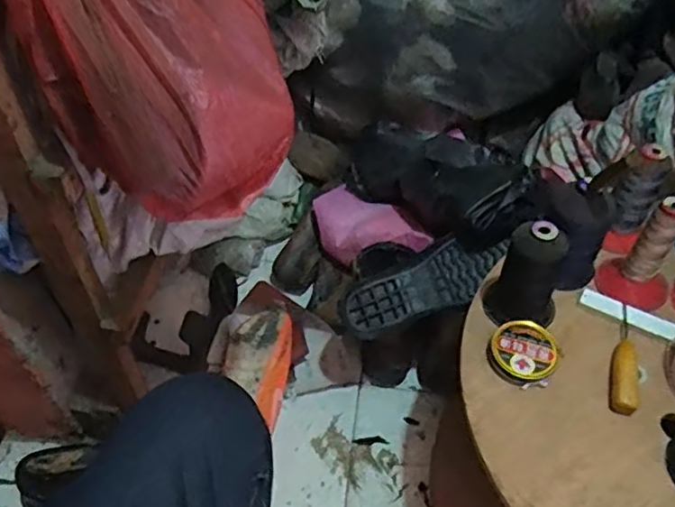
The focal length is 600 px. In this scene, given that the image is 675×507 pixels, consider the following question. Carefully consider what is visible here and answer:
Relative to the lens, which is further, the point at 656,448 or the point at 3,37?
the point at 656,448

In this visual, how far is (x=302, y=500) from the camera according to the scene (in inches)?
35.22

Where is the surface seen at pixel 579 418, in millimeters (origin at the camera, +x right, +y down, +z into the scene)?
(245, 167, 630)

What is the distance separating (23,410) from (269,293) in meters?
0.438

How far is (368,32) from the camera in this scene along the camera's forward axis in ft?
3.354

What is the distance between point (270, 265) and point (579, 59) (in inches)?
26.57

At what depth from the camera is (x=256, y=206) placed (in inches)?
45.29

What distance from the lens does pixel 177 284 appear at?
1.122 meters

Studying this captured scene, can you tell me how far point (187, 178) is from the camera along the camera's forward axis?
0.487m

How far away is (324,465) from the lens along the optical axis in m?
0.929

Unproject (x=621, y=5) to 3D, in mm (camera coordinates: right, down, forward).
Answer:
(461, -403, 1014)

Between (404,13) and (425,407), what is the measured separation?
2.104 feet

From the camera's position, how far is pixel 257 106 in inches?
20.10

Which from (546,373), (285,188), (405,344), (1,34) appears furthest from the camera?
(285,188)

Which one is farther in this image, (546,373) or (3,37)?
(546,373)

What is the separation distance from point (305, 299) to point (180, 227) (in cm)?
40.7

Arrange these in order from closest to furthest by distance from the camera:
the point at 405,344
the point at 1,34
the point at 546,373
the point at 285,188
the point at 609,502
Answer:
the point at 1,34
the point at 609,502
the point at 546,373
the point at 405,344
the point at 285,188

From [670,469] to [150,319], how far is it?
81.9cm

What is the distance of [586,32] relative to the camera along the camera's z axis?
3.413 feet

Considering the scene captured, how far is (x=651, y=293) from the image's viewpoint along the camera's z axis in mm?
741

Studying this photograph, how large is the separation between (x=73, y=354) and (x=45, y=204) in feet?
1.405

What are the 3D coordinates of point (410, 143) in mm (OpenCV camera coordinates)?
(123, -187, 1037)

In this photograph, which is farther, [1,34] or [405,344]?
[405,344]
